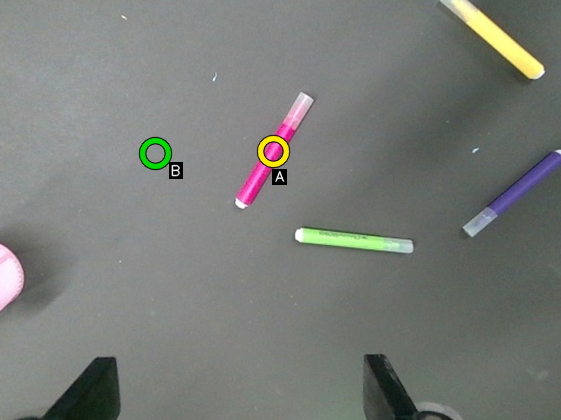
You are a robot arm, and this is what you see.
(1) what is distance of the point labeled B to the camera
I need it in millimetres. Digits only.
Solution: 434
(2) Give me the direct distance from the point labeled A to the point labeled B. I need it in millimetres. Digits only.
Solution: 121
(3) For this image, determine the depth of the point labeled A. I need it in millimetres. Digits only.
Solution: 437
